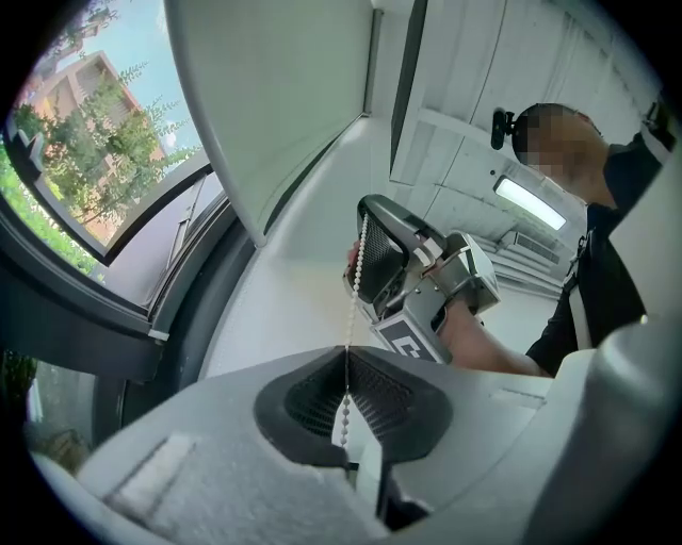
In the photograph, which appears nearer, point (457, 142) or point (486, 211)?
point (457, 142)

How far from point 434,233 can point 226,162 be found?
255 mm

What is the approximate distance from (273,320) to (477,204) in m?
2.19

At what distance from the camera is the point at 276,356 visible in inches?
7.63

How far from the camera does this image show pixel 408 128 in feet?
3.07

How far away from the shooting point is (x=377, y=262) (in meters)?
0.19

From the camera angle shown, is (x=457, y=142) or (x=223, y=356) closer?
(x=223, y=356)

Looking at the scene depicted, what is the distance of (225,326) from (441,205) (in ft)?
6.87

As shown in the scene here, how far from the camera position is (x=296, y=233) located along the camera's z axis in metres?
0.30

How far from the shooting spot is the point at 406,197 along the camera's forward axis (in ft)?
5.45

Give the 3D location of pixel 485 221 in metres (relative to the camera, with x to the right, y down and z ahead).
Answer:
(1.774, -0.585, 1.539)

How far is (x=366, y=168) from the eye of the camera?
43.5cm

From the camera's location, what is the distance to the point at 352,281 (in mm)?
184

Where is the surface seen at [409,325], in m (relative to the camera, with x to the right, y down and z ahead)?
(0.054, 0.044, 0.117)

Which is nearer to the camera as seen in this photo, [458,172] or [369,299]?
[369,299]

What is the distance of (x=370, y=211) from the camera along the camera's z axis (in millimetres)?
181

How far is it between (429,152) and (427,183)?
1.080 feet
